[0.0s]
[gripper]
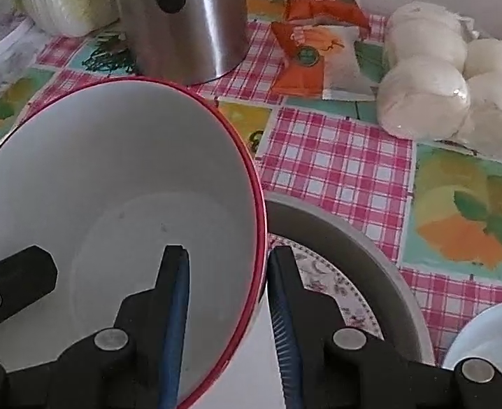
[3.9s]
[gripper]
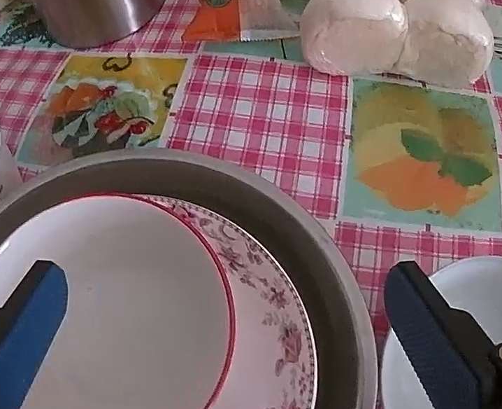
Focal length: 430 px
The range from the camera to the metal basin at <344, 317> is 0.19 meters.
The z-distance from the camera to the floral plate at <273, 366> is 0.20 meters.
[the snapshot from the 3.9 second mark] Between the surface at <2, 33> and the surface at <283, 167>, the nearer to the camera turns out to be the surface at <283, 167>.
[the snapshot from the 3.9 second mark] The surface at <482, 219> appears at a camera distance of 0.26 meters.
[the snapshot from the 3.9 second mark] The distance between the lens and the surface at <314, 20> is 0.27 meters.
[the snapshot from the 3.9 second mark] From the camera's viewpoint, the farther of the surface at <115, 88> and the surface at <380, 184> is the surface at <115, 88>.
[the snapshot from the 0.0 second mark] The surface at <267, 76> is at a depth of 0.40 meters.
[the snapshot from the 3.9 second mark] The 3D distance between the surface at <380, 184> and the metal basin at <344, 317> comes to 0.12 meters.
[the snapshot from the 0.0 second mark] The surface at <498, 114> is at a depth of 0.29 meters.
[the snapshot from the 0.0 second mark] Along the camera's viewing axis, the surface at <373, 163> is 0.34 meters out.
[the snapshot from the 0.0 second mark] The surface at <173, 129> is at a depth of 0.14 meters.
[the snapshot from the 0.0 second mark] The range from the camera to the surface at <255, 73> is 0.41 meters.
